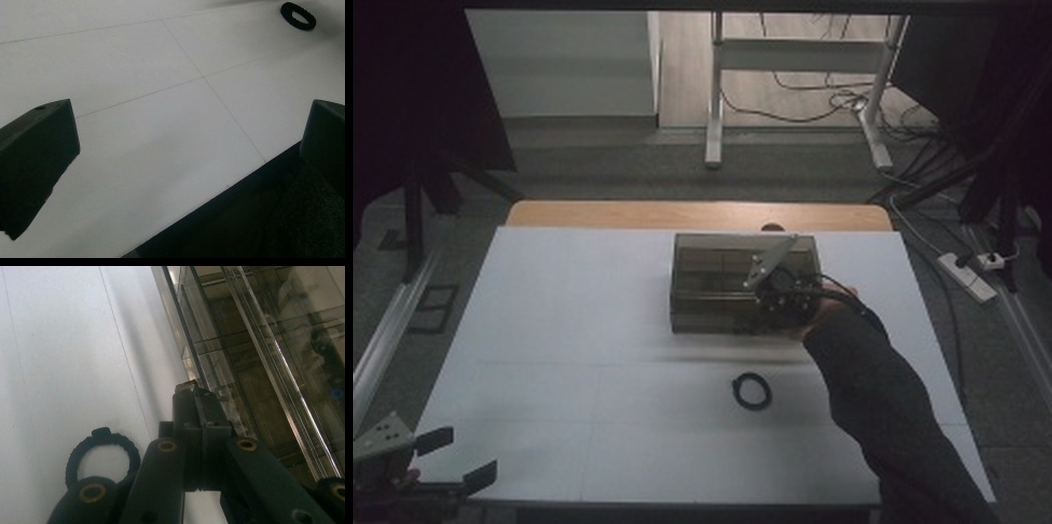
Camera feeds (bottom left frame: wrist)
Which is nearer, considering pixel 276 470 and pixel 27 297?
pixel 276 470

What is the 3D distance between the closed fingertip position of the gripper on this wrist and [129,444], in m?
0.096

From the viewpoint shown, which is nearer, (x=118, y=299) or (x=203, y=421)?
(x=203, y=421)

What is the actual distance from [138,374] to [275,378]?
12.8 centimetres

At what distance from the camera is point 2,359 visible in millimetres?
205

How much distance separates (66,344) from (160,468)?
0.616 ft

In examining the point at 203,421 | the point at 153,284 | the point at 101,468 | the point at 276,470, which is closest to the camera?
the point at 276,470

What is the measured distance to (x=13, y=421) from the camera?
0.634 feet

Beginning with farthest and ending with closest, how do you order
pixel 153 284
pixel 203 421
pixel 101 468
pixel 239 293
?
pixel 153 284, pixel 101 468, pixel 239 293, pixel 203 421

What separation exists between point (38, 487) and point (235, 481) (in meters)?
0.177

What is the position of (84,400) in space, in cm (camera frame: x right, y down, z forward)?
(-7.6, 0.4, 20.1)

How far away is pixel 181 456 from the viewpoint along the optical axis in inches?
2.73

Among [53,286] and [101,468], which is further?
[53,286]

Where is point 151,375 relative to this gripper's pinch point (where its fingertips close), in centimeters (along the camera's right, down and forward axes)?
(-2.7, -2.5, 9.7)

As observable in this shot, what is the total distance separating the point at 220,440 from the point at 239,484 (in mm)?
19

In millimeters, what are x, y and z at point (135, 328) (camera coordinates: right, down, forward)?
(-35, -62, 219)

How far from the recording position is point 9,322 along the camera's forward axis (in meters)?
0.214

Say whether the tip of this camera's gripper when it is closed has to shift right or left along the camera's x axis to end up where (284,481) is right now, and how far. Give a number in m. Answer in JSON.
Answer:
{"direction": "right", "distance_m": 0.020}

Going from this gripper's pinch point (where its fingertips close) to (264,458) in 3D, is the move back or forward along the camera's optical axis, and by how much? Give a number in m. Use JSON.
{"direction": "back", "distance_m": 0.046}

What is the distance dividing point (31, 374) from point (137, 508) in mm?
196

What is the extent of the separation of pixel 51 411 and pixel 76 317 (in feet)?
0.300

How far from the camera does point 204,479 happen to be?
82mm

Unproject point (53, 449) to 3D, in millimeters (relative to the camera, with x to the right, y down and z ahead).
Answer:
(-98, 45, 190)

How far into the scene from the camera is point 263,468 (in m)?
0.063

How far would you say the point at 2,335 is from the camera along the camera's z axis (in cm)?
21.0

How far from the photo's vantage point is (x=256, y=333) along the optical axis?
0.110m

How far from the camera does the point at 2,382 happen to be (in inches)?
7.89
